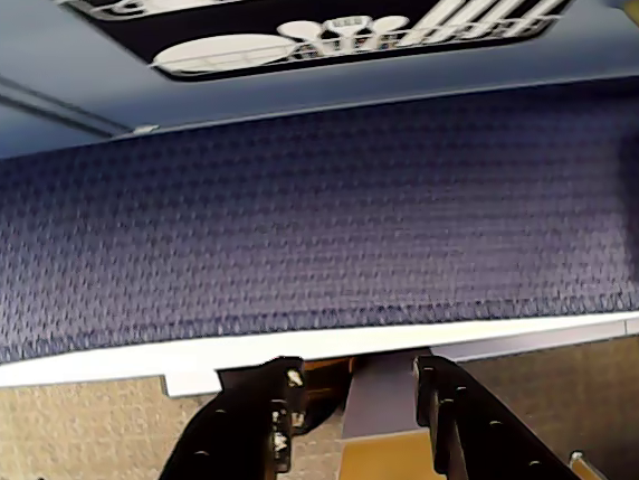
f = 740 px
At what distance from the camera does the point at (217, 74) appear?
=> 0.243 meters
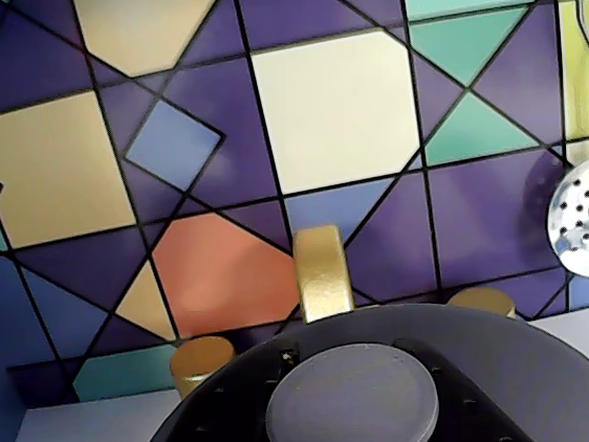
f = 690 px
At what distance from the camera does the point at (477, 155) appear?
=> 0.264 meters
